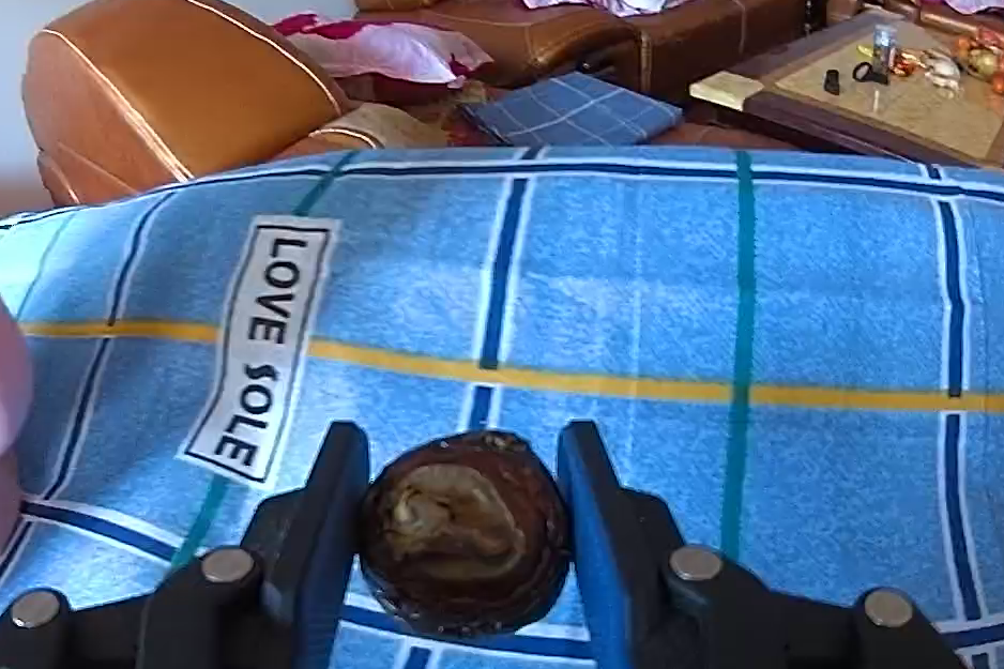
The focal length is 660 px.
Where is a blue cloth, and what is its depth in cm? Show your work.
Position in the image: (565, 110)
Opposite edges: (466, 110), (680, 110)
Apparent size = 680 − 466 = 214 px
Real size ≈ 42.7 cm
Distance = focal length × real size ÷ apparent size = 660 × 42.7 ÷ 214 = 131.7 cm
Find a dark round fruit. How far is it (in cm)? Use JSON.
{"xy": [465, 521], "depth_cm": 9.7}
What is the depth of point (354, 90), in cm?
120.1
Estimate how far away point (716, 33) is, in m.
2.12
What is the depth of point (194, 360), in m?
0.22
